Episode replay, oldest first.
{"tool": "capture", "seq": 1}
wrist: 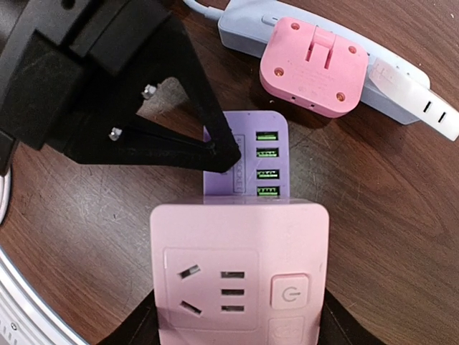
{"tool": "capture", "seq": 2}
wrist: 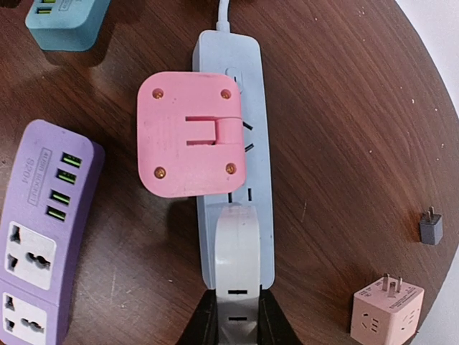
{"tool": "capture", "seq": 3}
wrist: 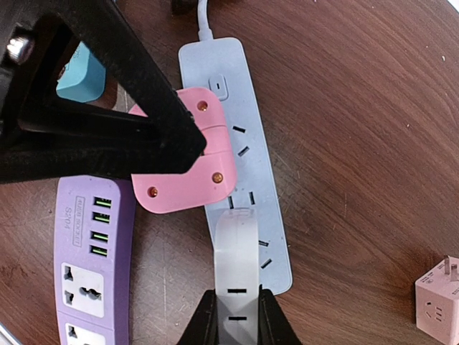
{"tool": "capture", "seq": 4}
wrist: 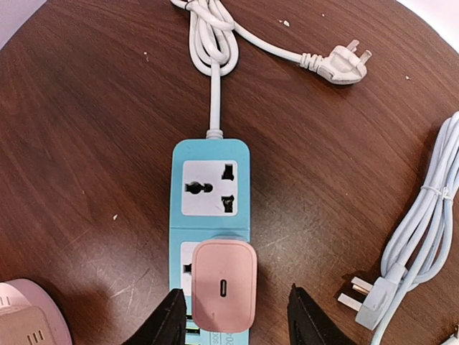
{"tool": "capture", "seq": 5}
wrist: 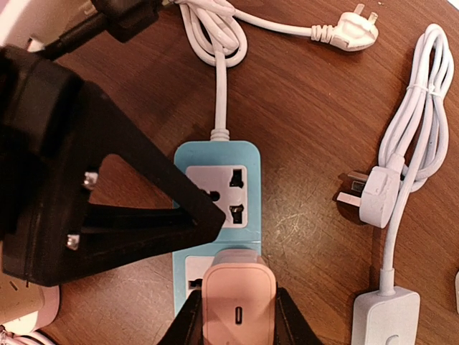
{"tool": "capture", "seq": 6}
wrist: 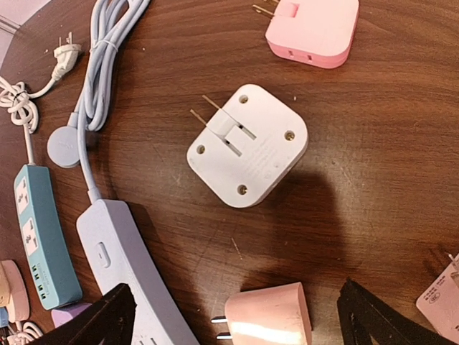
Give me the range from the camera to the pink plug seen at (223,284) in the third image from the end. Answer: 94 mm.
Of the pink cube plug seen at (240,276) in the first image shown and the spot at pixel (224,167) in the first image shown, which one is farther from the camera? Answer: The spot at pixel (224,167) in the first image shown.
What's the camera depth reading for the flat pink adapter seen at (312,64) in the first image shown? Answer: Roughly 132 mm.
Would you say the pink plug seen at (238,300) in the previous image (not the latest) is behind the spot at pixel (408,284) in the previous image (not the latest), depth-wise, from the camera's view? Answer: No.
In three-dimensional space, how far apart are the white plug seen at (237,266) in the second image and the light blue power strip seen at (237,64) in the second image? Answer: ~124 mm
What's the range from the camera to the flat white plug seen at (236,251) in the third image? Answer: Approximately 85 mm.
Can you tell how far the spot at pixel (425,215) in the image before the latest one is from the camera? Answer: About 150 mm from the camera.
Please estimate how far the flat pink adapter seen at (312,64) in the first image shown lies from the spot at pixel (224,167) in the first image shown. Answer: I get 81 mm.
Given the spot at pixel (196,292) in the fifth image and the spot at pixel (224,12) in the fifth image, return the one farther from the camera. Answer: The spot at pixel (224,12) in the fifth image is further.
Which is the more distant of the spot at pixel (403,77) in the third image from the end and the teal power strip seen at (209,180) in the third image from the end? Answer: The spot at pixel (403,77) in the third image from the end, by depth.
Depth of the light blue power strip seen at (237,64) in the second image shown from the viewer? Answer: The light blue power strip seen at (237,64) in the second image shown sits about 151 mm away.
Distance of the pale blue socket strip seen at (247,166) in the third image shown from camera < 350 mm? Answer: Yes.
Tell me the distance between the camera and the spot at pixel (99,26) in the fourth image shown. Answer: It's 219 mm away.
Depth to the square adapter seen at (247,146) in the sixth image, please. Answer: 137 mm, roughly.
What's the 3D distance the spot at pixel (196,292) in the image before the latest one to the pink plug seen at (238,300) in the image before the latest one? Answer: Estimated: 18 mm.
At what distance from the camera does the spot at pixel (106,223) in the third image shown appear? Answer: Around 133 mm.
